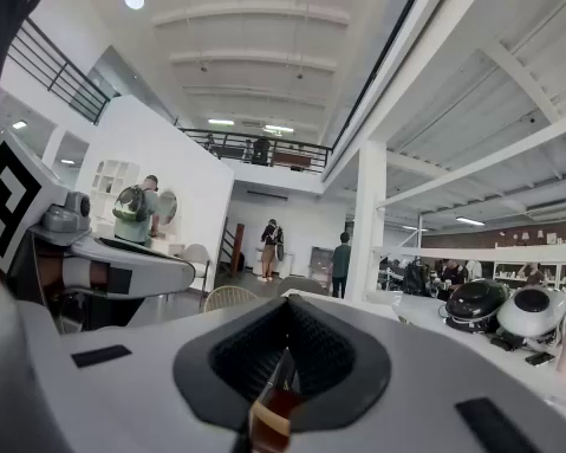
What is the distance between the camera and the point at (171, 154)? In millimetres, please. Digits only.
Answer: 2540
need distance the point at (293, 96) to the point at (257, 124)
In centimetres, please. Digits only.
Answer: 183.2
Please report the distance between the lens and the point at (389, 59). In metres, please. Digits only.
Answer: 0.983
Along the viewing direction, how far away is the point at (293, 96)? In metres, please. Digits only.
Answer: 4.692
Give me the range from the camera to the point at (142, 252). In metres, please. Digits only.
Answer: 0.159
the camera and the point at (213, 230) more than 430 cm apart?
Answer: No.
